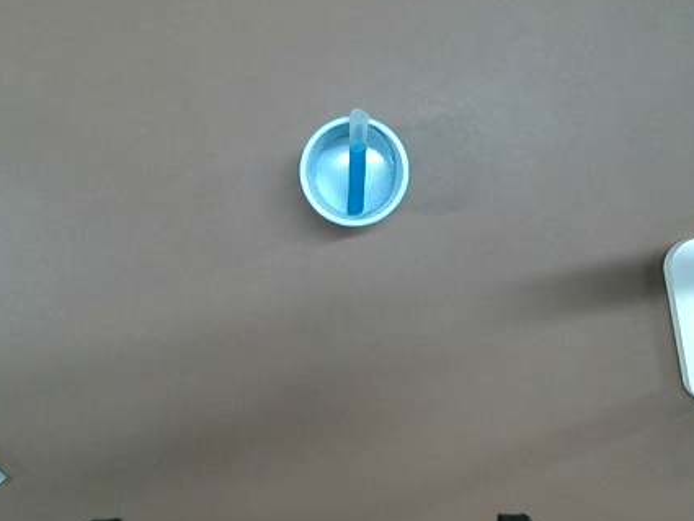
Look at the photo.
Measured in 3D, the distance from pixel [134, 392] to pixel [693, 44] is 65 centimeters.
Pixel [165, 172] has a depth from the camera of 63 centimeters.
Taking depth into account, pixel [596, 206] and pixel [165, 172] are 42 centimeters apart.
